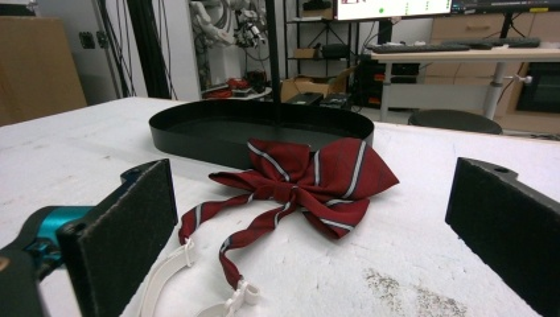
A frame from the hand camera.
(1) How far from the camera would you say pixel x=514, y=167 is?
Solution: 11.0 inches
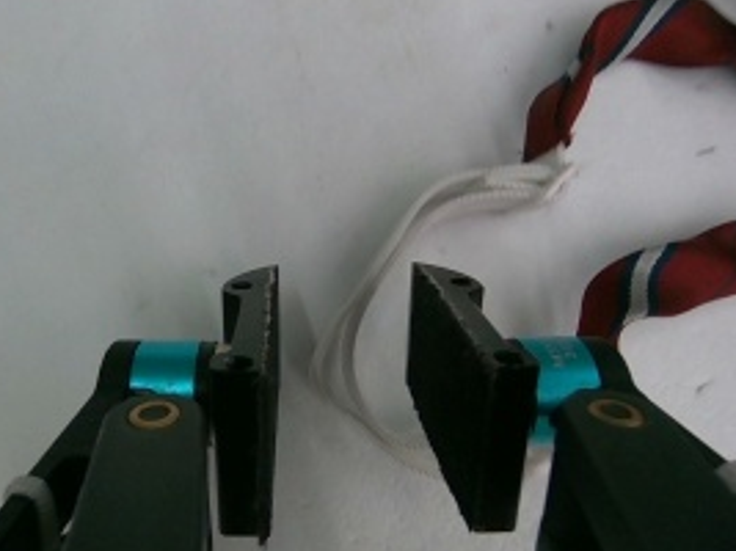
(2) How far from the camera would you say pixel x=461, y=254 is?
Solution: 5.0 inches
